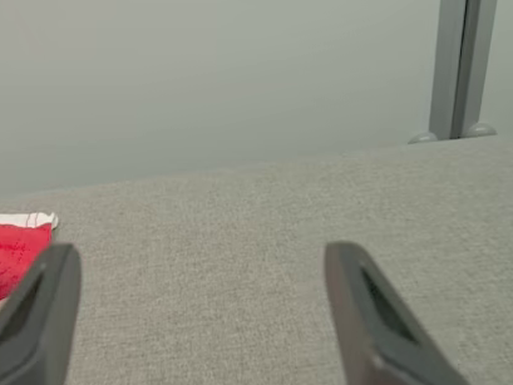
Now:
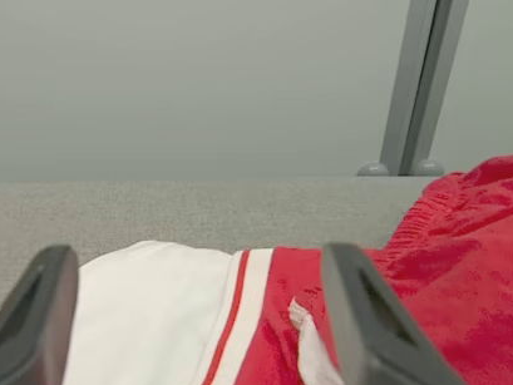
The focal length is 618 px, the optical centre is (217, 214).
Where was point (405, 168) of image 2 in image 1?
[456, 132]
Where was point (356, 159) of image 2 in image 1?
[406, 129]
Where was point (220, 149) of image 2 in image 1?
[268, 136]
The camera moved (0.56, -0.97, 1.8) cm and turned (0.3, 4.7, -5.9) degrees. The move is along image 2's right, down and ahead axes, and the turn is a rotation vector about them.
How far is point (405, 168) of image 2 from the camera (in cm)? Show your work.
Match in image 1: (456, 132)
Lens distortion: small
Without the rotation = (456, 132) rotated by (-0.3, -4.7, 5.9) degrees = (406, 159)
Shift in y = 159 − 168 = -9 px, too small to triangulate
Estimated depth ≈ 76.5 cm
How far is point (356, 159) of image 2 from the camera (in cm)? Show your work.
Match in image 1: (406, 129)
Lens distortion: small
Without the rotation = (406, 129) rotated by (-0.3, -4.7, 5.9) degrees = (359, 151)
Shift in y = 151 − 159 = -8 px, too small to triangulate
Estimated depth ≈ 74.4 cm
